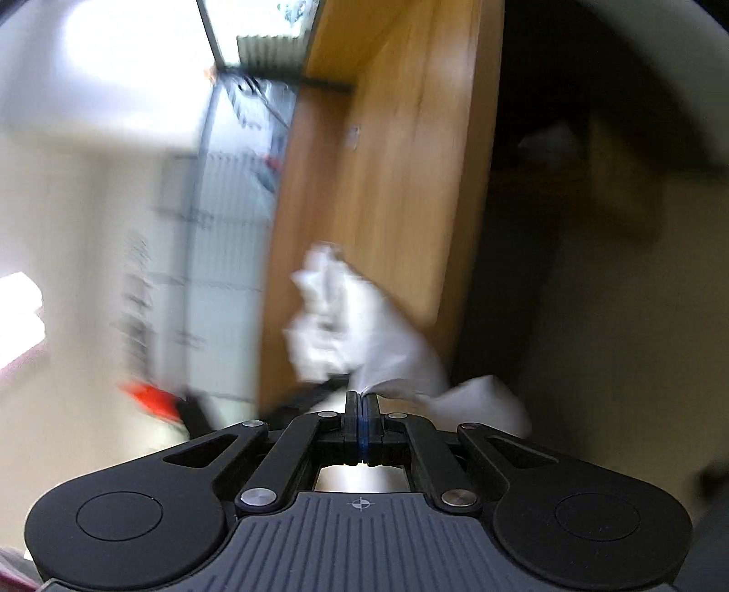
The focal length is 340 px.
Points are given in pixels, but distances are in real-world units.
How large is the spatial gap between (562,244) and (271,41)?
2.843 ft

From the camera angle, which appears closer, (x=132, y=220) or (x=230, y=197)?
(x=230, y=197)

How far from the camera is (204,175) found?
2.286 ft

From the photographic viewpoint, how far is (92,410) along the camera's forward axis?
5.647 ft

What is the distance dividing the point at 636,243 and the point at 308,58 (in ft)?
2.650

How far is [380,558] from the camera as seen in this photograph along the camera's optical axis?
4.1 cm

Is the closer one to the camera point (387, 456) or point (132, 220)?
point (387, 456)

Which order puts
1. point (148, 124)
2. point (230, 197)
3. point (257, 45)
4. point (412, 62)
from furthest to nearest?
point (148, 124) → point (230, 197) → point (257, 45) → point (412, 62)

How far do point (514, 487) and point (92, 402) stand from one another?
2511 mm

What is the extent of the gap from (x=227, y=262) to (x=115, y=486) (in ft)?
2.649

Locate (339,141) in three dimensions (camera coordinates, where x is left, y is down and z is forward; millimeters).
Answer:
(45, -416, 726)

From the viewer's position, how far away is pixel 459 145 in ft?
0.678

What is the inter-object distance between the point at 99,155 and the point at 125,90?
0.400 m

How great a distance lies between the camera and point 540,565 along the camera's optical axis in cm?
3.6

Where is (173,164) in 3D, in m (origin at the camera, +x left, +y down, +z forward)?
(0.983, -0.816, 1.480)

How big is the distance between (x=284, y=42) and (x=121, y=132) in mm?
1487

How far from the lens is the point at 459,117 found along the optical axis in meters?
0.204

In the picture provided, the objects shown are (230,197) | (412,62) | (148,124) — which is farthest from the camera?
(148,124)

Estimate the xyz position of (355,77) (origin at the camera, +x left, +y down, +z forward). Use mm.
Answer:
(7, -516, 600)

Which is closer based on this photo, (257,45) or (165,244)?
(257,45)

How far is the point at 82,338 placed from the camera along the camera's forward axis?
1599 mm

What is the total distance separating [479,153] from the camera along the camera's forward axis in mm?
201

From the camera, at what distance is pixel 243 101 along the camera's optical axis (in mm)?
659
